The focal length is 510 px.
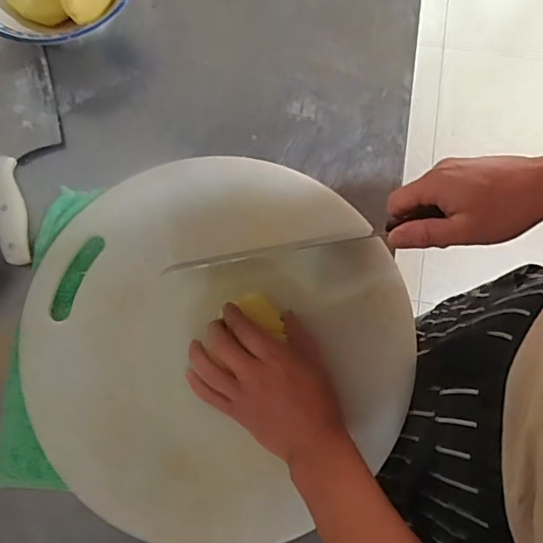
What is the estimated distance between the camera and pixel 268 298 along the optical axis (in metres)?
0.50

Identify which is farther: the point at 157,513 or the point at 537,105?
the point at 537,105

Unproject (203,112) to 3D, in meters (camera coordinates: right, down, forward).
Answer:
(-0.074, -0.173, 0.557)

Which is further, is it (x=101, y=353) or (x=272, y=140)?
(x=272, y=140)

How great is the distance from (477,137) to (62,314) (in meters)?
1.54

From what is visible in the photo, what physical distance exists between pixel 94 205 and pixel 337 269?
0.26 metres

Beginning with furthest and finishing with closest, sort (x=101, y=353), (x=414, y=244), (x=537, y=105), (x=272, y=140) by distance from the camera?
(x=537, y=105)
(x=272, y=140)
(x=101, y=353)
(x=414, y=244)

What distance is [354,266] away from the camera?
1.697 feet

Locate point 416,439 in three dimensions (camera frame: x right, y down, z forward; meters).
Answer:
(0.132, 0.153, 0.470)

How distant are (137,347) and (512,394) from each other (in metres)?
0.34

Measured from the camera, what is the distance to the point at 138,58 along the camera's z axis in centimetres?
58.3

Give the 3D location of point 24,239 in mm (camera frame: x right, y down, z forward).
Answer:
(-248, -33, 506)

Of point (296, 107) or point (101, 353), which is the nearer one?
point (101, 353)

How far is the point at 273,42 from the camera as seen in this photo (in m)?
0.58

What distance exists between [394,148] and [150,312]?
313 mm

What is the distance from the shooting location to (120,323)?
19.96 inches

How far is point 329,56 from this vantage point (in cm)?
58.5

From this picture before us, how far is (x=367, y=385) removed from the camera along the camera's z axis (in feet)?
1.57

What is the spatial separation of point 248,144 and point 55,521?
424 mm

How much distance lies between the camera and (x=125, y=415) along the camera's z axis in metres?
0.48

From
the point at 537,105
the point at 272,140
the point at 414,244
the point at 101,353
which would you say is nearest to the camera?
the point at 414,244

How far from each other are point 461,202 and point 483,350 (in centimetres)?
11.4

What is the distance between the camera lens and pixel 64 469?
44.6 centimetres
